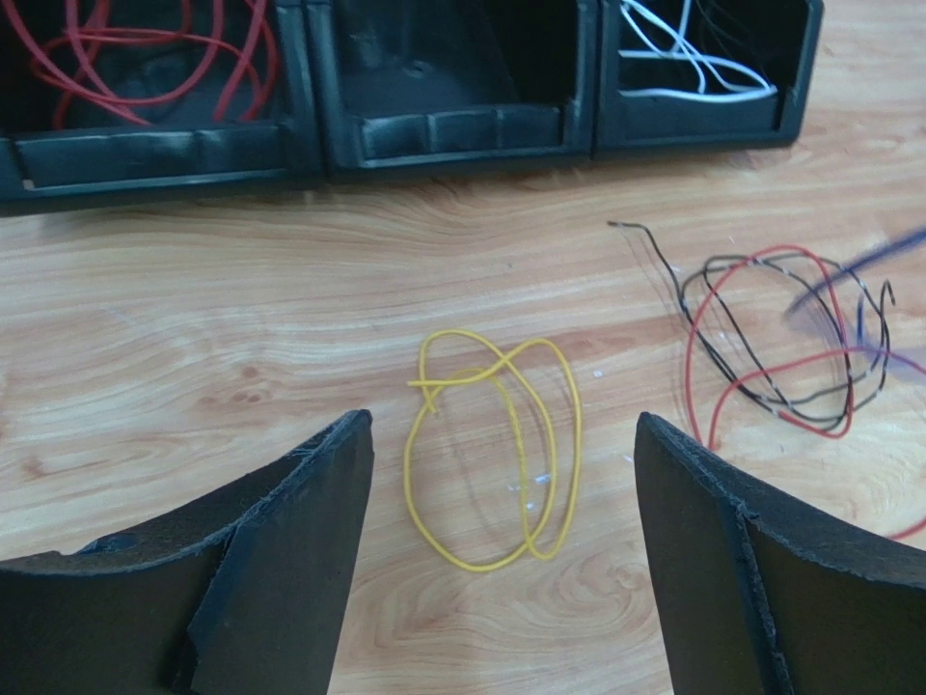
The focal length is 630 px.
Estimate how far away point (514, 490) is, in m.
0.250
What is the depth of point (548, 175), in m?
0.323
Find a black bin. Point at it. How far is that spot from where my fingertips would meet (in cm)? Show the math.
Where the fingertips would meet: pixel (502, 433), depth ≈ 14.9 cm
Black bin: pixel (455, 78), depth ≈ 33.4 cm
Forward = object depth − fingertip depth = 33.4 − 14.9 = 18.5 cm
Right of the fingertips ≈ -2.6 cm
Down from the fingertips ≈ -16.6 cm
Distance = √(forward² + right² + down²) = √(18.5² + (-2.6)² + (-16.6)²) = 25.0 cm
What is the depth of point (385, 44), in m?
0.335
